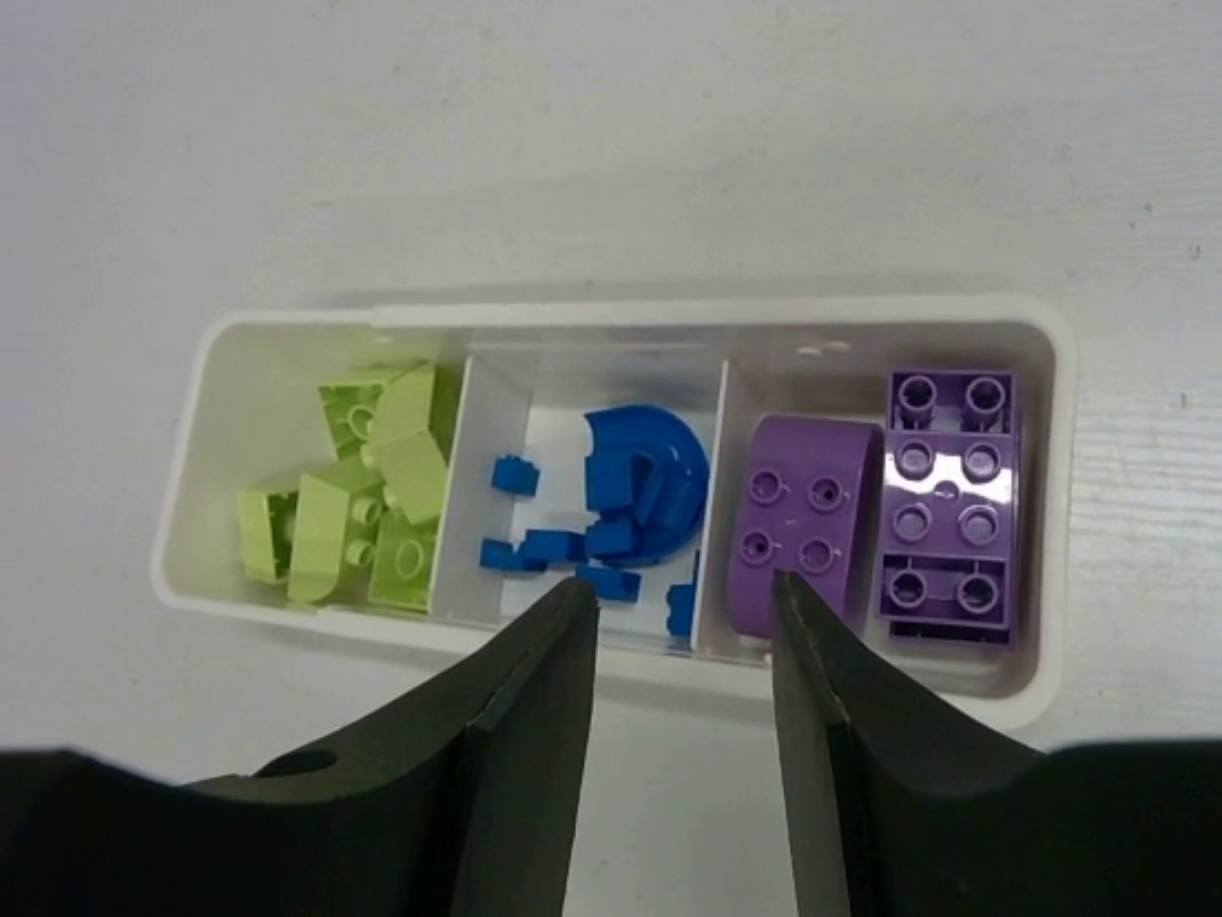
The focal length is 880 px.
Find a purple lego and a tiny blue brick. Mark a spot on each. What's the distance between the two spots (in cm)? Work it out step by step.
Purple lego: at (813, 468), depth ~ 22.8 cm
Tiny blue brick: at (514, 475), depth ~ 29.0 cm
Difference across the image ~ 9.2 cm
Depth difference = 29.0 - 22.8 = 6.2 cm
Distance = sqrt(difference across the image**2 + depth difference**2) = sqrt(9.2**2 + 6.2**2) = 11.1 cm
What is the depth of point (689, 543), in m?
0.28
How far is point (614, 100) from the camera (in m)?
0.33
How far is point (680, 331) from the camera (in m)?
0.23
